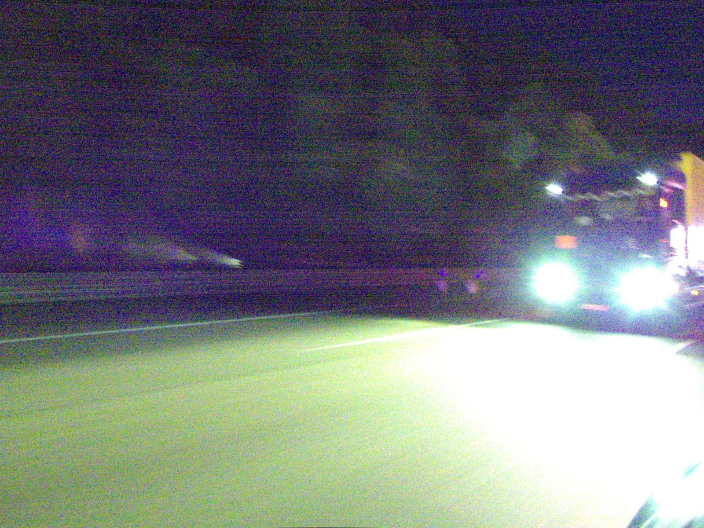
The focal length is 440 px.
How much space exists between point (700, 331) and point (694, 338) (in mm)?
1041

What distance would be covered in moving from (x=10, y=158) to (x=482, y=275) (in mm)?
21665

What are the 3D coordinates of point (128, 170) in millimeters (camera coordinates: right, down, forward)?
(-8008, -3225, 15213)

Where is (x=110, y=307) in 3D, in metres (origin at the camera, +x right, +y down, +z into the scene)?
(-6.65, 1.15, 11.68)

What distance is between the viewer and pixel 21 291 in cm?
1057

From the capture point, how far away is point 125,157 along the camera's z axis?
600 inches

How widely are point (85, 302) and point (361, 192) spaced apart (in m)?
15.4

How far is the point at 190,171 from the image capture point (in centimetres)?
1702

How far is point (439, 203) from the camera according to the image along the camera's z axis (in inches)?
1158

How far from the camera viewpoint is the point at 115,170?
15168 millimetres

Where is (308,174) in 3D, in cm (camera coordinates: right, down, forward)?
(-215, -421, 2106)

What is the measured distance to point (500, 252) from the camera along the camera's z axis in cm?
3139

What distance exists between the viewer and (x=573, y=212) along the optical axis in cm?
1066

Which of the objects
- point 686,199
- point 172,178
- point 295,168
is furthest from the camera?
point 295,168

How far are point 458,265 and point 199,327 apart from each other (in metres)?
16.8

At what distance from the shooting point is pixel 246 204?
18.5 m

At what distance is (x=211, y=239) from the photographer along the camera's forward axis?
17.7 meters

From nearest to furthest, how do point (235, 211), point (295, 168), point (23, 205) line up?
point (23, 205) → point (235, 211) → point (295, 168)

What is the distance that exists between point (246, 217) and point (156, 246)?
3890mm

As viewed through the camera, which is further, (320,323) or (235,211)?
(235,211)

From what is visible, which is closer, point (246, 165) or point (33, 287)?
point (33, 287)

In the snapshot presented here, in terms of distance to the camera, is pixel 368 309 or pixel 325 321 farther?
pixel 368 309

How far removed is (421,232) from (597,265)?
16.8 m
